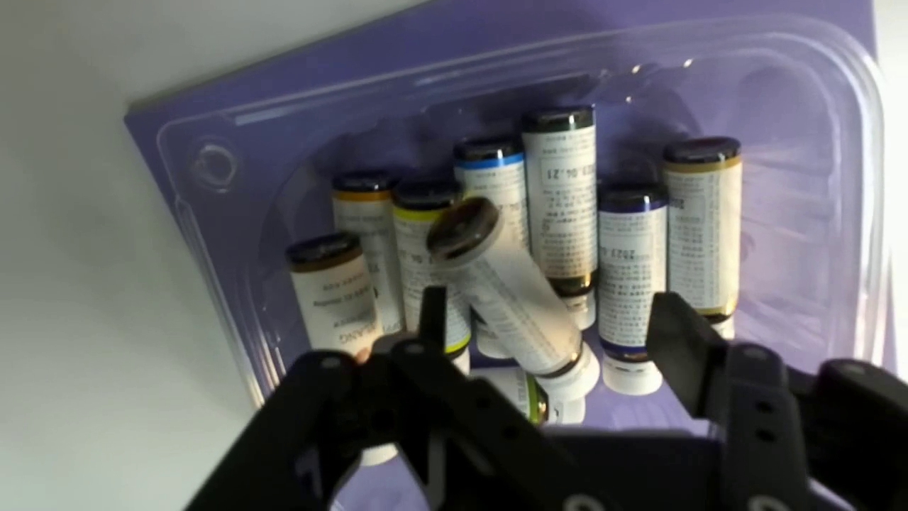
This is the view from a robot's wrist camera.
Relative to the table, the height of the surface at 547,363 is 43 mm.
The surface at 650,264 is 25 mm above the table.
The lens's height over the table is 193 mm.
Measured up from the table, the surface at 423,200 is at 35 mm.
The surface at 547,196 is 25 mm above the table.
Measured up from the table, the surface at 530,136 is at 21 mm.
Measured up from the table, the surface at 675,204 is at 21 mm.
